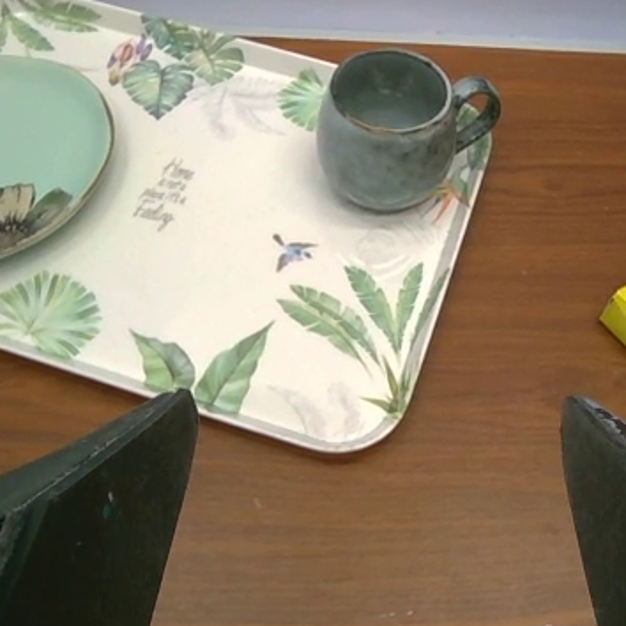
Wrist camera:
[request] gripper close to the floral tray at <213, 273>: should it move right or left to line up?
A) right B) left
[reply] B
[request] Measured perpendicular to the gripper's pointing axis, is the round grey mug more than 5 centimetres away?
A) No B) Yes
[reply] B
[request] In the image, going from the floral tray at <213, 273> to the round grey mug, is the direction up or down?
A) up B) down
[reply] A
